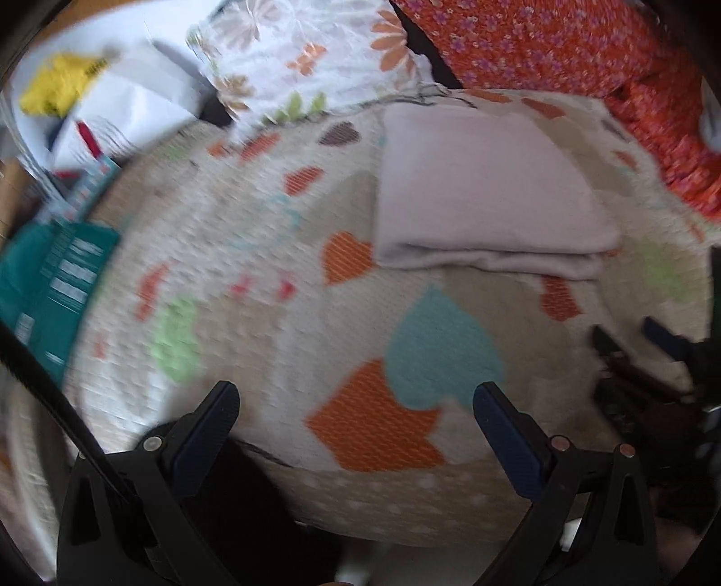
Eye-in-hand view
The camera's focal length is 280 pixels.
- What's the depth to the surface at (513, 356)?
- 6.9 in
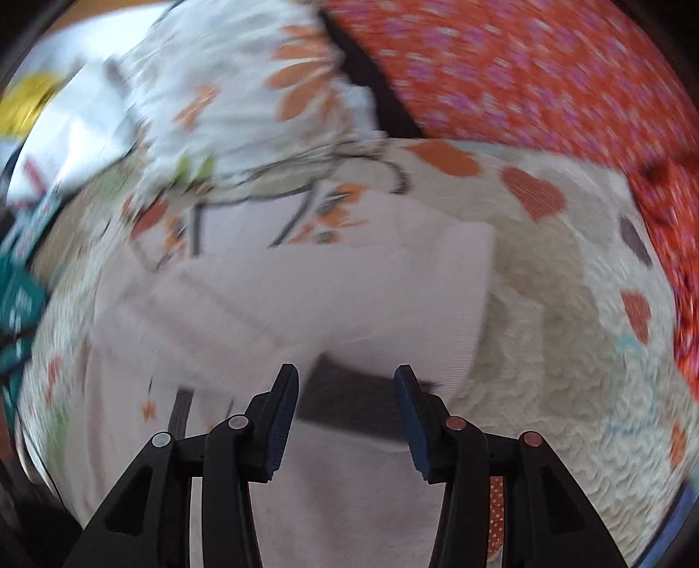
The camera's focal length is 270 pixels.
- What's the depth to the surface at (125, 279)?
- 11.3 in
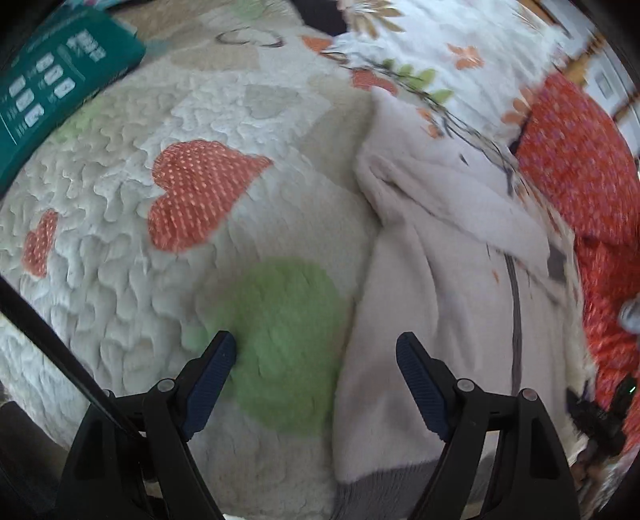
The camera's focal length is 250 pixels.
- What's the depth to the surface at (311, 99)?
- 8.6 in
